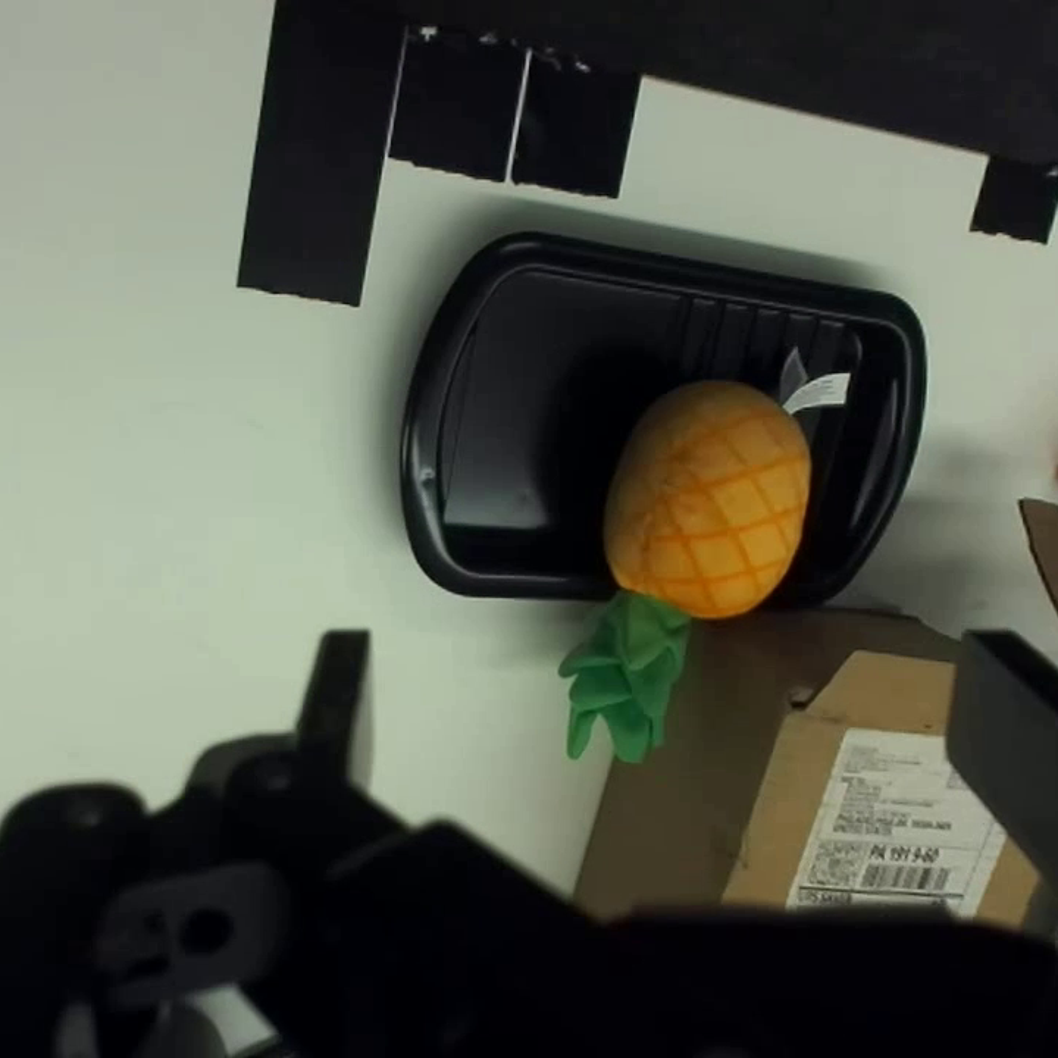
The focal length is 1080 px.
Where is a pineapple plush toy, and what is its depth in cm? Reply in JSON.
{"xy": [709, 494], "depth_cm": 42.8}
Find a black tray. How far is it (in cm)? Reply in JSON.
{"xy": [578, 325], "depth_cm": 46.7}
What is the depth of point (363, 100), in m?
0.411
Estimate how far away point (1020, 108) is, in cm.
140.4
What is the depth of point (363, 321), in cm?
44.1
